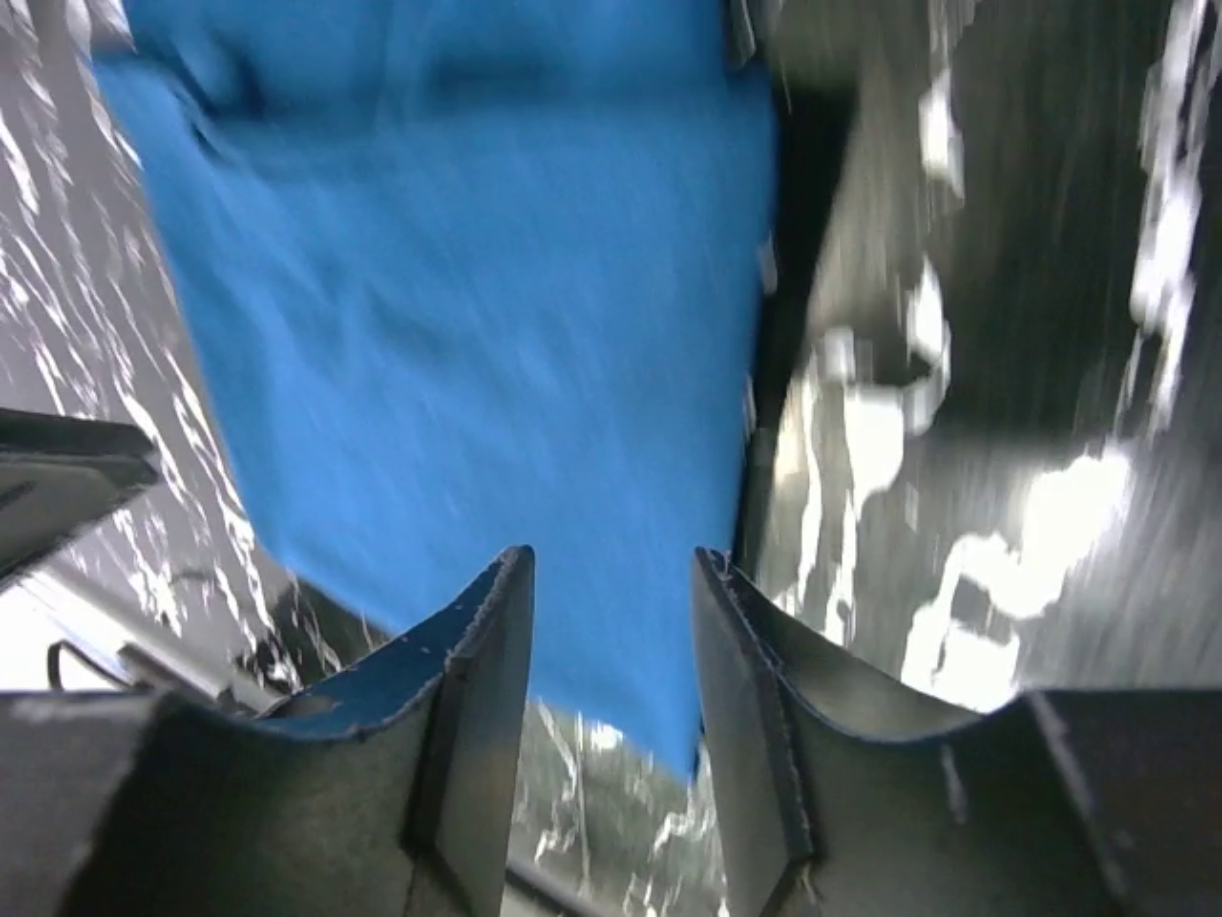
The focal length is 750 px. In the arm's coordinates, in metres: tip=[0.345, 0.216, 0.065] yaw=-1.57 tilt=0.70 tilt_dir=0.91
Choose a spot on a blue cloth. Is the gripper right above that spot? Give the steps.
Blue cloth: at (464, 228)
Where the gripper would land: (709, 479)
Gap right in the image ≈ -0.063 m
Gap up in the image ≈ 0.055 m
Image right, in the arm's axes = (cos(yaw), sin(yaw)) = (cos(-1.57), sin(-1.57)) = (0.001, -1.000)
Image up, in the arm's axes = (-sin(yaw), cos(yaw)) = (1.000, 0.001)
Move = gap right × image right + gap up × image up = -0.063 × (0.001, -1.000) + 0.055 × (1.000, 0.001) = (0.055, 0.063) m
Goal = tip + move = (0.345, 0.216) + (0.055, 0.063) = (0.400, 0.279) m
Length of the move = √(0.055² + 0.063²) = 0.084 m
Lined up (within 0.02 m)? 0.084 ≥ 0.02, so no
